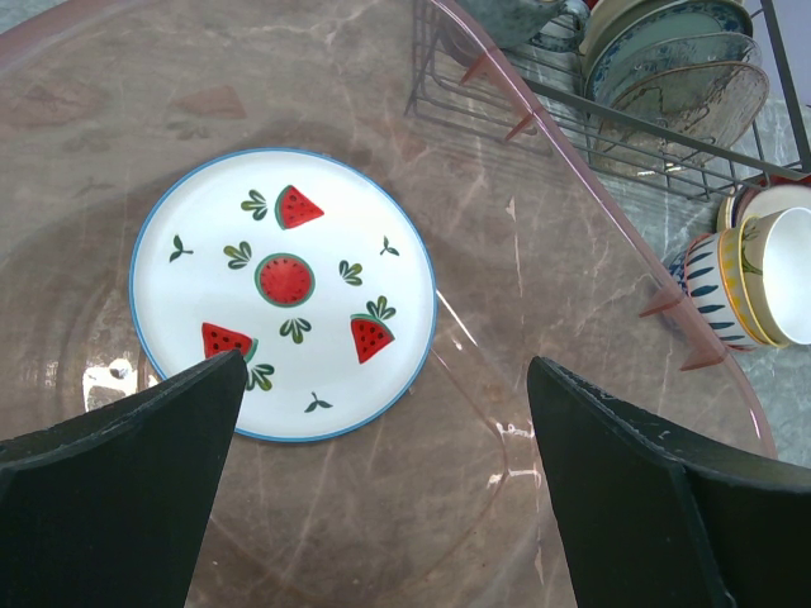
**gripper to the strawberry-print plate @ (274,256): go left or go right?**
Left

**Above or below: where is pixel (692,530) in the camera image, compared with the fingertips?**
Below

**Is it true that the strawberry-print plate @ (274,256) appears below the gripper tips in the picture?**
No

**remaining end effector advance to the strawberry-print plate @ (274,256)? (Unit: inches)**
6.6 inches

